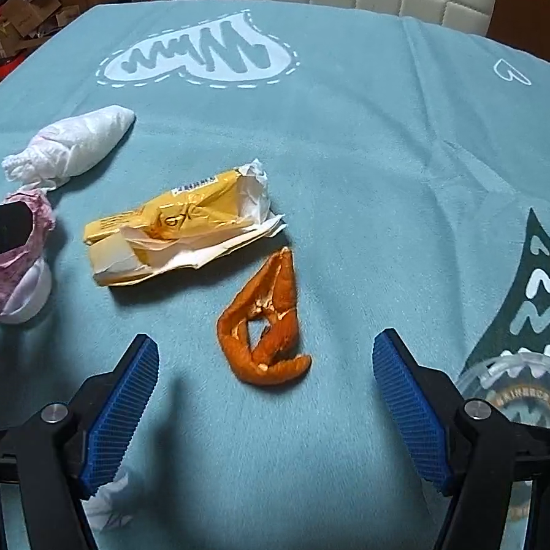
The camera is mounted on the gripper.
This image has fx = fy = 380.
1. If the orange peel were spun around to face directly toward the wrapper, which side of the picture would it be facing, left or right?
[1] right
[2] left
[2]
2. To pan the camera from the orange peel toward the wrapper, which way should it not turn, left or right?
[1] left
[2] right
[2]
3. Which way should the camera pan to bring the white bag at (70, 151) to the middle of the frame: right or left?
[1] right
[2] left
[2]
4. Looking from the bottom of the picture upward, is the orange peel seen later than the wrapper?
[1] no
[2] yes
[1]
